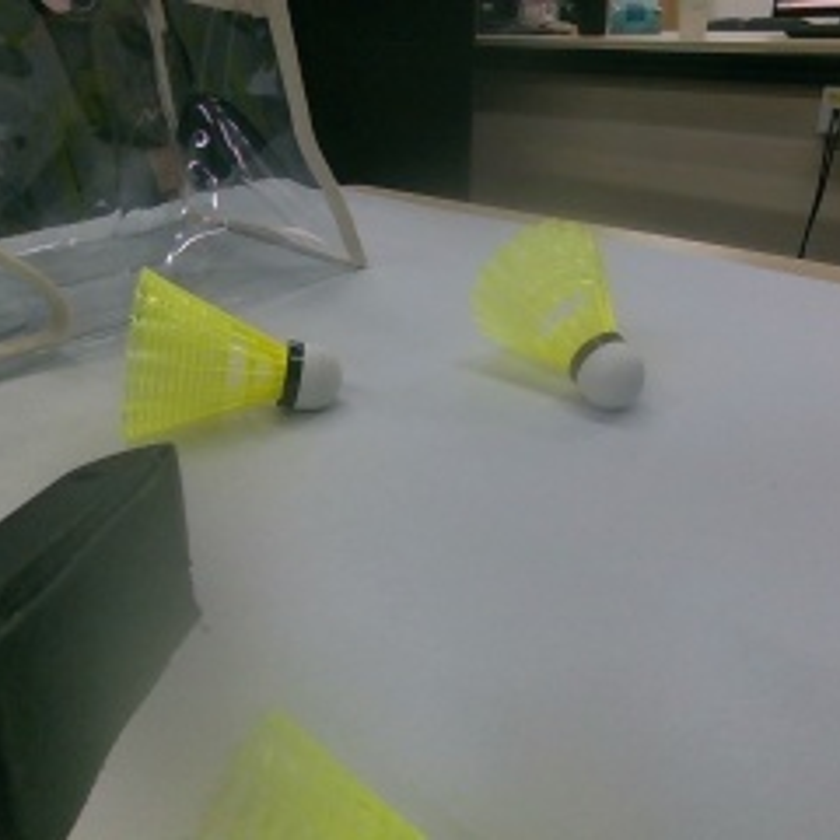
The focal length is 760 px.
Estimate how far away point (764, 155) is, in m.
1.478
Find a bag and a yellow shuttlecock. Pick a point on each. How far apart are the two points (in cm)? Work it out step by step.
Bag: pixel (5, 148), depth ≈ 37.5 cm
Yellow shuttlecock: pixel (540, 299), depth ≈ 31.3 cm
Difference across the image ≈ 27.4 cm
Depth difference = 37.5 - 31.3 = 6.2 cm
Distance = sqrt(difference across the image^2 + depth difference^2) = sqrt(27.4^2 + 6.2^2) = 28.1 cm
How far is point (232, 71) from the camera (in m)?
0.388
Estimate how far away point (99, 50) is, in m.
0.364
